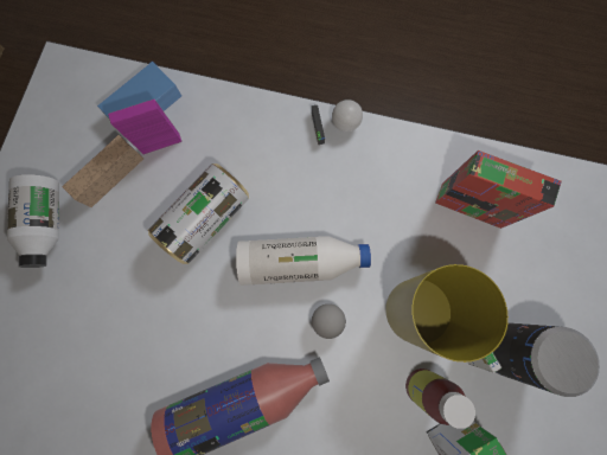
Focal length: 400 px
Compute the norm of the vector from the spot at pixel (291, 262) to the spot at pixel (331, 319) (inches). 3
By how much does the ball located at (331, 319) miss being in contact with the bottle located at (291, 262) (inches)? 1
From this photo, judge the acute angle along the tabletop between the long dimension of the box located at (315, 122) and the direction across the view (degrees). 79
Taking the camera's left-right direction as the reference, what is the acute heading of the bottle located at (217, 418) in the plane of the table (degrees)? 22
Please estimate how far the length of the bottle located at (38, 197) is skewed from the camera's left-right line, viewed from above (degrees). 84
